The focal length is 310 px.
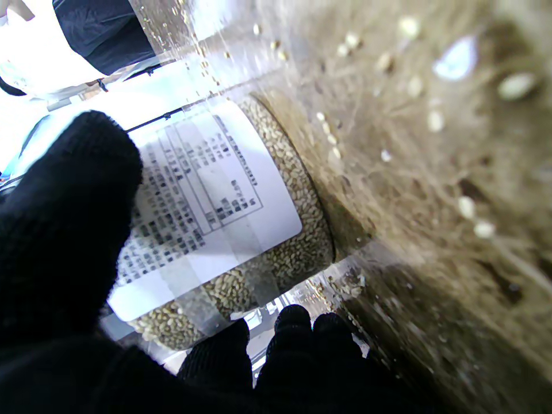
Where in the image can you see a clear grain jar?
(249,230)

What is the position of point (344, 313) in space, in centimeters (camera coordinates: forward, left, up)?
(14.7, -3.2, -5.0)

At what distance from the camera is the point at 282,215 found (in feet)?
0.302

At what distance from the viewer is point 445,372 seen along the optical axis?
8.0 centimetres

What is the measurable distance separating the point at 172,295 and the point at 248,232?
28mm

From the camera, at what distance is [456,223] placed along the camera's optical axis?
51mm

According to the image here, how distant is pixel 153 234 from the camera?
0.085 m

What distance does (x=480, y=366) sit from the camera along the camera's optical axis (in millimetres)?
64

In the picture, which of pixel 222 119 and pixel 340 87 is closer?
pixel 340 87

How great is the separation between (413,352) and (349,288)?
0.113 feet

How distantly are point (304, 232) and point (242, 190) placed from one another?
2.3cm

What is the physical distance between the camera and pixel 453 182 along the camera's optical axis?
0.047 metres

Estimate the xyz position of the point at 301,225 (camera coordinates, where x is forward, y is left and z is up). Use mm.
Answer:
(95, -8, -6)

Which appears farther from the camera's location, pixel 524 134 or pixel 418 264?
pixel 418 264

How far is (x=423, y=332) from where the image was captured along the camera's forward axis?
81mm

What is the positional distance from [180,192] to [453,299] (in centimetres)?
7.0

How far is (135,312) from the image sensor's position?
8.8cm

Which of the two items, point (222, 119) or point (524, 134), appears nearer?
point (524, 134)
